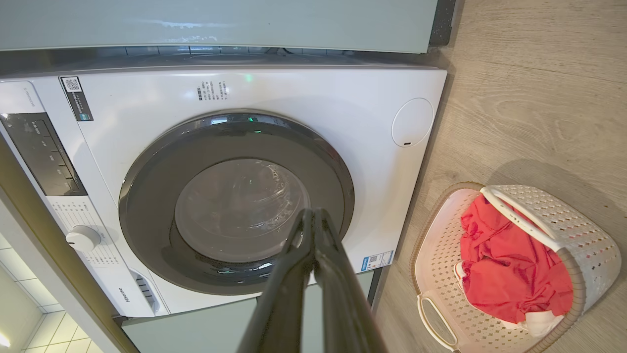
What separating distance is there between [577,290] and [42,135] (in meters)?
0.769

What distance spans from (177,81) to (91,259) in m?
0.445

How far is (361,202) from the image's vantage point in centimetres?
63.3

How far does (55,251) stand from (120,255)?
4.57 inches

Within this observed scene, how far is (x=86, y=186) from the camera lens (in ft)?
1.435

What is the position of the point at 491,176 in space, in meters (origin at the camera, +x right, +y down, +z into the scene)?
(0.354, -0.001, 0.485)

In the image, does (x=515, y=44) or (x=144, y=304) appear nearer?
(x=515, y=44)

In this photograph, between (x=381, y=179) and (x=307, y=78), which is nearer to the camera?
(x=307, y=78)

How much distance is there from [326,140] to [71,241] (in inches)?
21.82

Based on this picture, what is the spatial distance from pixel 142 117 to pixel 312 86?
0.302 meters

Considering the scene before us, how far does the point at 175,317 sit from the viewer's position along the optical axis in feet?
2.212

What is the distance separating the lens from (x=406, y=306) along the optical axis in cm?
82.1

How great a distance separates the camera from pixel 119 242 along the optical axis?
1.681ft

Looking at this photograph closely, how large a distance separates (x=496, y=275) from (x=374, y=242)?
351 millimetres

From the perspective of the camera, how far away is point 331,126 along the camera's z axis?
19.89 inches

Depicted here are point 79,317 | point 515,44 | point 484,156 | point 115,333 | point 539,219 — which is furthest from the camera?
point 115,333

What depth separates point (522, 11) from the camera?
39.5cm

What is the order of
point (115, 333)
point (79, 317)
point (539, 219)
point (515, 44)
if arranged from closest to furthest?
1. point (539, 219)
2. point (515, 44)
3. point (79, 317)
4. point (115, 333)

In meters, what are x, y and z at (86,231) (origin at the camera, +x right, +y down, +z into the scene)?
(-0.454, 0.111, 0.471)

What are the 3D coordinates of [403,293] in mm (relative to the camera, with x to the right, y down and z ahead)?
(303, 396, 830)

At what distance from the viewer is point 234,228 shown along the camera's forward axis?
59.9cm

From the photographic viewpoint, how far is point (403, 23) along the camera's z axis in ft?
1.519

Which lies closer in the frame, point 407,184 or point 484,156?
point 484,156
